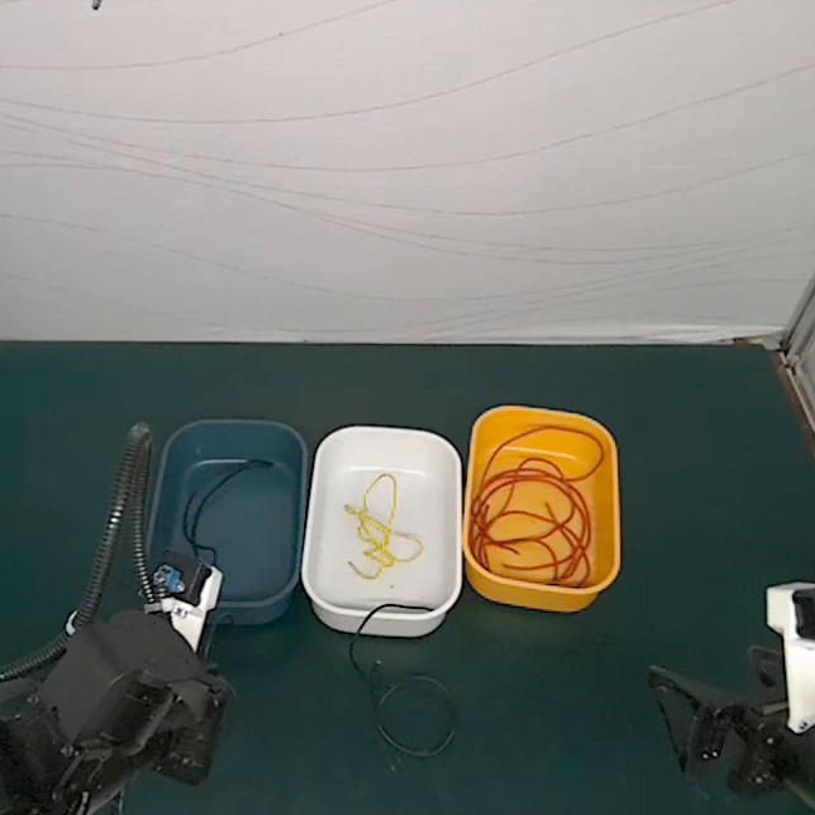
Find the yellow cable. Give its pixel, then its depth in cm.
(376, 518), 101.9 cm
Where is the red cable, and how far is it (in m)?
(530, 510), 1.068 m
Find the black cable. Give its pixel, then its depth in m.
(254, 460), 1.100 m
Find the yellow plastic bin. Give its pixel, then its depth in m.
(543, 484), 1.098 m
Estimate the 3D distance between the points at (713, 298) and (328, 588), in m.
0.658
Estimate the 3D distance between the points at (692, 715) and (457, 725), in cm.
31.8
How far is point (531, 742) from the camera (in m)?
0.899
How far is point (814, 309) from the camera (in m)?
1.205
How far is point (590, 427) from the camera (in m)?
1.072
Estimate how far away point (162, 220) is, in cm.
111.2
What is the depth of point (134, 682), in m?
0.491
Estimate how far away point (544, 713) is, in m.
0.909
